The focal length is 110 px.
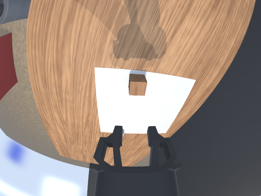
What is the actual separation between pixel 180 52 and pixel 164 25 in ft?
0.24

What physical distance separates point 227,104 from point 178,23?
0.50 meters

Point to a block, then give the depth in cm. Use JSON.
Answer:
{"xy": [137, 84], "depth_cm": 21.7}

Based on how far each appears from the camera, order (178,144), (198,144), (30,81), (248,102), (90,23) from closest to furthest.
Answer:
(90,23), (30,81), (248,102), (198,144), (178,144)

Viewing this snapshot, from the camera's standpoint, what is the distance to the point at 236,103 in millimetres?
336

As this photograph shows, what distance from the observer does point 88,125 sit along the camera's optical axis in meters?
0.36

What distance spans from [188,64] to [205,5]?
15.9 centimetres

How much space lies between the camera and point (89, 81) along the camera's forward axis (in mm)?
245

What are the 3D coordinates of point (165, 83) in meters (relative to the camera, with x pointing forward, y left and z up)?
(0.260, -0.090, 0.037)

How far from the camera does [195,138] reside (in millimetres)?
541

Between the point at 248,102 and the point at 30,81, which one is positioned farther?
the point at 248,102

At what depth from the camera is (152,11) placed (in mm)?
152

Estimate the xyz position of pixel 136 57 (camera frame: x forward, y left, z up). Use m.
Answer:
(0.215, -0.013, 0.087)

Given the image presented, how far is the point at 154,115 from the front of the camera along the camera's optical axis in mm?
338

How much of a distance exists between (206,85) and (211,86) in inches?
1.12

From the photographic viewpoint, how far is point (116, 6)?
0.14 m

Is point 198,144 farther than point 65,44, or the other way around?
point 198,144

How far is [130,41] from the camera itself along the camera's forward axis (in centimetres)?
19.3
